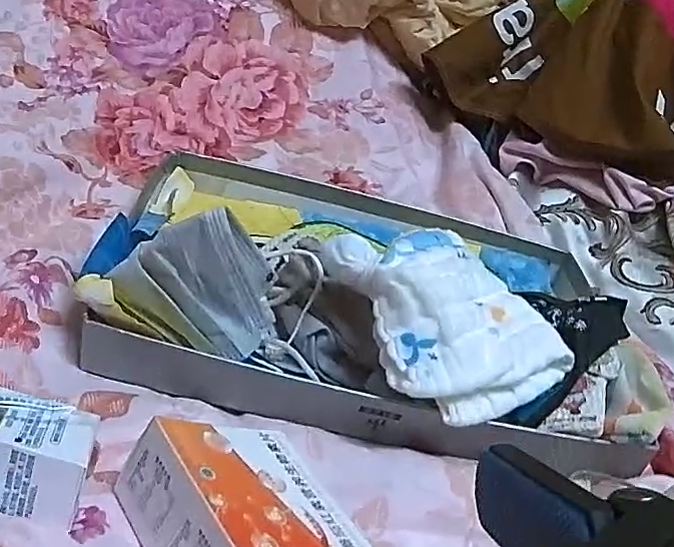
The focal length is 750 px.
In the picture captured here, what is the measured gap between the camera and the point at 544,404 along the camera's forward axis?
438mm

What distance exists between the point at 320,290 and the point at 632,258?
0.34 meters

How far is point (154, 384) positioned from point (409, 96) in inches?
21.84

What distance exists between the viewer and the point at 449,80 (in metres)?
0.82

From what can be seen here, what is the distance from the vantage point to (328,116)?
77.0 cm

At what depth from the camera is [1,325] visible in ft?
1.23

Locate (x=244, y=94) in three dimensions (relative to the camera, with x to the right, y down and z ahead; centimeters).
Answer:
(-9.2, -18.3, 75.0)

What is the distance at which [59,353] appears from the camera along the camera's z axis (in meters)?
0.39

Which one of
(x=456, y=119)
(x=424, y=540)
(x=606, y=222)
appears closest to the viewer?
(x=424, y=540)

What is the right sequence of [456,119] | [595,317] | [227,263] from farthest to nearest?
[456,119] > [595,317] > [227,263]

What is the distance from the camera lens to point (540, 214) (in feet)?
2.46

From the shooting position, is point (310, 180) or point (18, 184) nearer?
point (18, 184)

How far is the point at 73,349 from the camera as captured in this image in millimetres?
404

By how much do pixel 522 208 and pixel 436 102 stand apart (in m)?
0.21

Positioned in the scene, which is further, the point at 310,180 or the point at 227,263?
the point at 310,180

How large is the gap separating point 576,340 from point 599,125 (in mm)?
353

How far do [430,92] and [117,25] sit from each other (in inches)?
14.49

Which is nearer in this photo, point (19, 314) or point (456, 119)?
point (19, 314)

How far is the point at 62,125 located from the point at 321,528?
41.2 cm

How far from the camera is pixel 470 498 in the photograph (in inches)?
15.31

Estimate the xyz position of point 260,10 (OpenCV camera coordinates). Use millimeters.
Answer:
(-82, -300, 817)

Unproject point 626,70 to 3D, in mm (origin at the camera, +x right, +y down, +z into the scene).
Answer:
(304, -206, 718)

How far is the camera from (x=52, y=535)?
0.27 metres
